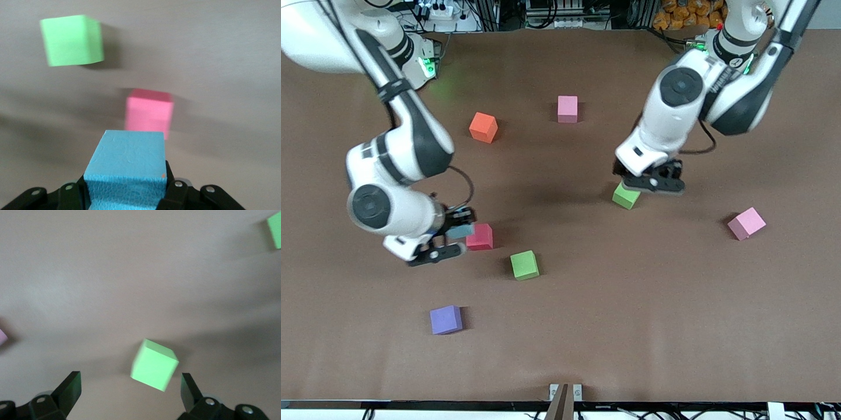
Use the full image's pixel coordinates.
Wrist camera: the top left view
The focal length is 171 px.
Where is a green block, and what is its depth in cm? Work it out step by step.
Pixel: (71, 40)
Edge pixels: (69, 16), (75, 64)
Apparent size = sqrt((75 - 69)^2 + (64 - 16)^2) = 48 px
Real size ≈ 5.9 cm
Distance from the camera = focal length * real size / apparent size = 171 * 5.9 / 48 = 21.0 cm
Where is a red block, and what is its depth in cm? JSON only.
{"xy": [148, 111], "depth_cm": 24.0}
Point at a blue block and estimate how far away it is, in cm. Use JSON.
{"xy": [127, 168], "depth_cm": 12.3}
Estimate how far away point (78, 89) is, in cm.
30.6
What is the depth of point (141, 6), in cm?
25.0
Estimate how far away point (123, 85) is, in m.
0.29
